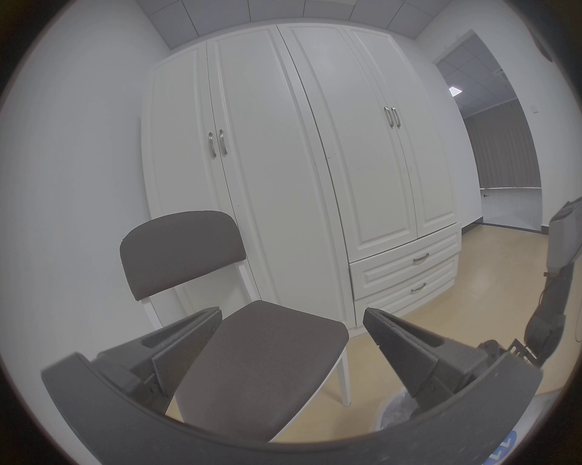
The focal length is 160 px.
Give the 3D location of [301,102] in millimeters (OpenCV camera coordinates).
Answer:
(45, -539, 534)

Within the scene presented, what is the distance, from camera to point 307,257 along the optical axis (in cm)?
62.5

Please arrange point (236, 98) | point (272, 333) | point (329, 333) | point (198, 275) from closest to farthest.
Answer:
point (329, 333) < point (272, 333) < point (198, 275) < point (236, 98)

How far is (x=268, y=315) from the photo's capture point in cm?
43.2

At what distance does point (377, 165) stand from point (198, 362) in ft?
2.949

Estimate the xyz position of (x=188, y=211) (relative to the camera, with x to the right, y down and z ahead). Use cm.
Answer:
(-32.5, -6.8, 44.4)

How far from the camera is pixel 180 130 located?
0.514 metres

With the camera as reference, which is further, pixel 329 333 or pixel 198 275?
pixel 198 275

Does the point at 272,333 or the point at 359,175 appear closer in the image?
the point at 272,333

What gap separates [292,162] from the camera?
1.869 feet

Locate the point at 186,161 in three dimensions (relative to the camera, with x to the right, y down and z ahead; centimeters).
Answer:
(-42.8, -29.4, 53.8)

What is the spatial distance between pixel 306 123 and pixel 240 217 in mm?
454

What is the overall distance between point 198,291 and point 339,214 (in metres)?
0.687

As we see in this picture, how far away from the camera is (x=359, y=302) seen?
0.671 m

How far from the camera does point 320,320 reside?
36.4 cm

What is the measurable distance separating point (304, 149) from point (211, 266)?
536 mm

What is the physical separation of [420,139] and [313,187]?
0.650 meters

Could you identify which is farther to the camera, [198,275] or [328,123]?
[328,123]

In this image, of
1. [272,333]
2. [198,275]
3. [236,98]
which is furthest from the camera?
[236,98]

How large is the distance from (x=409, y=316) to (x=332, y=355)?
0.778 metres

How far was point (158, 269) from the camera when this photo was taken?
0.341 m

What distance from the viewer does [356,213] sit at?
0.613m

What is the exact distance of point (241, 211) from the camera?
0.583m
